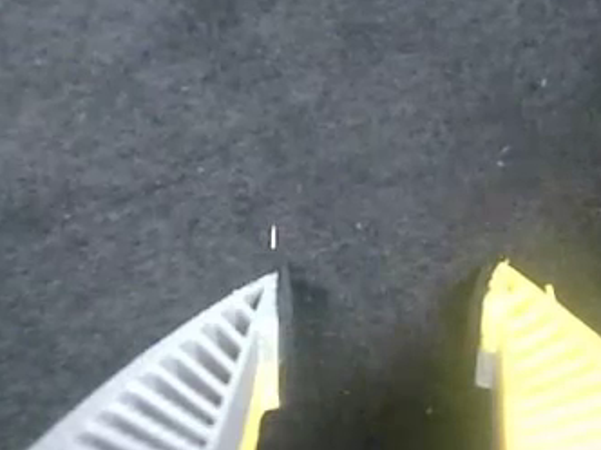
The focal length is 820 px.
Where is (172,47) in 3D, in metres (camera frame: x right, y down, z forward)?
(-0.018, -0.025, 0.115)

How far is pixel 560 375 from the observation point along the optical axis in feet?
0.326

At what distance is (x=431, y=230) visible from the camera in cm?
12.2

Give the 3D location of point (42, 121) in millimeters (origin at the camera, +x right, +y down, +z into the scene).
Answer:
(-35, -14, 117)

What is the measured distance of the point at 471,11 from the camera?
11.4 cm

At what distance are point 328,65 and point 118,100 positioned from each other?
30 millimetres

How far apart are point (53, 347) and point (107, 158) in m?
0.030

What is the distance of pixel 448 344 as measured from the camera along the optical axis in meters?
0.129

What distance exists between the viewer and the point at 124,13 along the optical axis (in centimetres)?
11.3

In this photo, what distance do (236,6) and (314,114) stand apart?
1.9 centimetres

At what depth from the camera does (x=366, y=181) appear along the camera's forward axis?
12.1cm

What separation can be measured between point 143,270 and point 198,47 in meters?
0.033

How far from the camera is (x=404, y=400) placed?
0.131 meters

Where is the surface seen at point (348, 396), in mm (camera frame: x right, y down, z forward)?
(8, 27, 130)

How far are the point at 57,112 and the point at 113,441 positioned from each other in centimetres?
4.8

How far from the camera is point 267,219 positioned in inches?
4.81

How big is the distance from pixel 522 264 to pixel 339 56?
4.1 centimetres

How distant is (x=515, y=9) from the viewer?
0.372 feet
